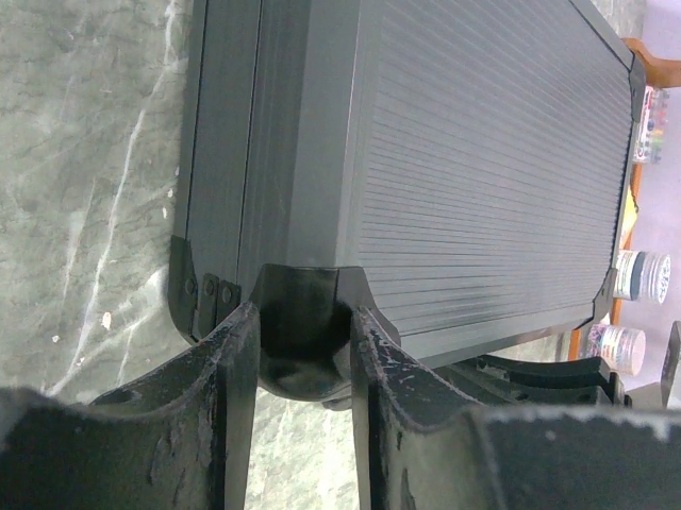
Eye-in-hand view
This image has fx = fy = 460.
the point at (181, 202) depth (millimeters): 192
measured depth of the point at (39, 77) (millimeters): 161
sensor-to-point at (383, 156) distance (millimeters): 153
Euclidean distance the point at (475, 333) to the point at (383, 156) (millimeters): 104
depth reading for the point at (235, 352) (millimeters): 100
